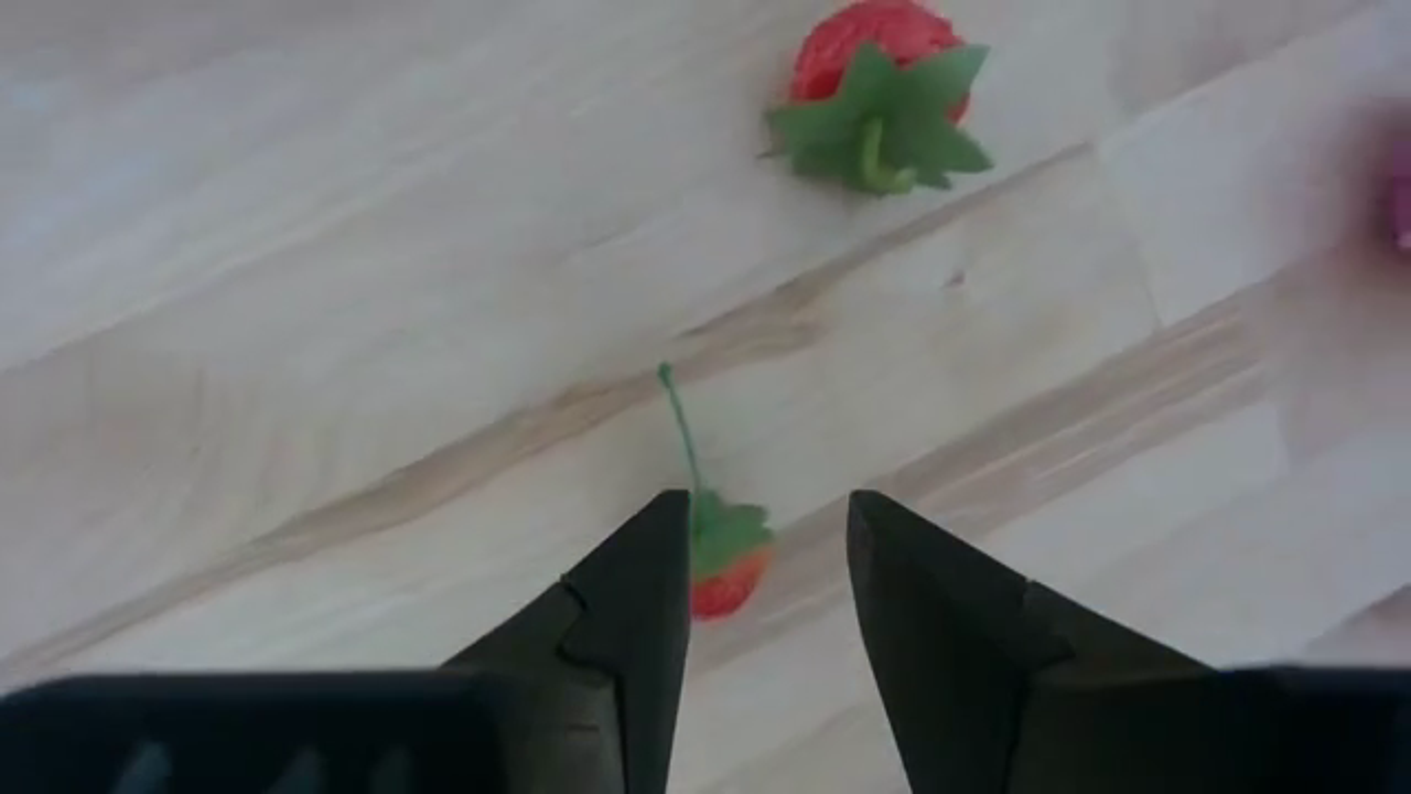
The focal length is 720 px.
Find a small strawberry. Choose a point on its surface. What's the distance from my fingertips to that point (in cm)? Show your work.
Where the fingertips would meet: at (778, 527), depth ≈ 11.0 cm
Small strawberry: at (865, 122), depth ≈ 12.2 cm
Ahead = object depth - fingertip depth = 12.2 - 11.0 = 1.2 cm
Right of the fingertips ≈ 1.6 cm
Down from the fingertips ≈ -6.7 cm
Straight-line distance = √(ahead² + right² + down²) = √(1.2² + 1.6² + (-6.7)²) = 7.0 cm
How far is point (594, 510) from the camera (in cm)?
14.8
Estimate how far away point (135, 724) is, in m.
0.035
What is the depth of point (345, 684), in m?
0.035
